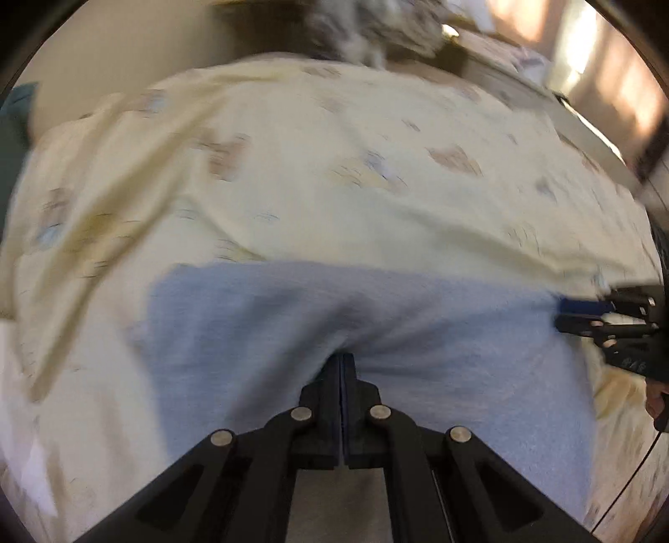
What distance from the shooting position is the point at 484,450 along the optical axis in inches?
2.00

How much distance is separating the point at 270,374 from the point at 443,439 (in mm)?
66

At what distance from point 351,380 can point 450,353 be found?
5.0cm

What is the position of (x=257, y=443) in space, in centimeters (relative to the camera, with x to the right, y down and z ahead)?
(-2.2, 4.3, 6.0)

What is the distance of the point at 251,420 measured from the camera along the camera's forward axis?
9.0 cm

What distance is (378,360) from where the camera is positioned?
0.344 feet

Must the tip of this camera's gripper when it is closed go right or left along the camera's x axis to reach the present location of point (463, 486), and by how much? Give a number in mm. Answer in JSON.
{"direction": "right", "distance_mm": 30}

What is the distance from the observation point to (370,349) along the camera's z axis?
10.4cm

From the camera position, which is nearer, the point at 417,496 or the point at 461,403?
the point at 417,496

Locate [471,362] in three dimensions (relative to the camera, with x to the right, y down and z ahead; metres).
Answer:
(0.063, 0.034, 0.106)

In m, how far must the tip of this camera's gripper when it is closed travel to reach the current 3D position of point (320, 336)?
0.037

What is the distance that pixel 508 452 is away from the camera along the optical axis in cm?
8.9

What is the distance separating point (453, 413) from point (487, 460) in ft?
0.173

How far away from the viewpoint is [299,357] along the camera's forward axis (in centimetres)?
9.7

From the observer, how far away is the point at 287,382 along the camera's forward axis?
3.76 inches

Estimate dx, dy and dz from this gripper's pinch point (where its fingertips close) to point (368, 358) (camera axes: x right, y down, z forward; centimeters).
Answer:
(1.4, -0.6, -2.6)

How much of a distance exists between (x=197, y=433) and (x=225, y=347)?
4.2cm

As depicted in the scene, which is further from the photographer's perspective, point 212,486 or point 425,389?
point 425,389

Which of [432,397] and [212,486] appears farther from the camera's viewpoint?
[432,397]

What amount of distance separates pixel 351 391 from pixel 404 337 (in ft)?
0.117

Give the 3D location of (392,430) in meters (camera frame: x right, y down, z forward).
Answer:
(0.015, 0.038, 0.062)

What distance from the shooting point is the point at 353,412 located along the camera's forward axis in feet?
0.235

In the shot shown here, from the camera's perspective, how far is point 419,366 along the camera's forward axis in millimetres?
104

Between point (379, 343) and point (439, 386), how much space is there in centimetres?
3.5
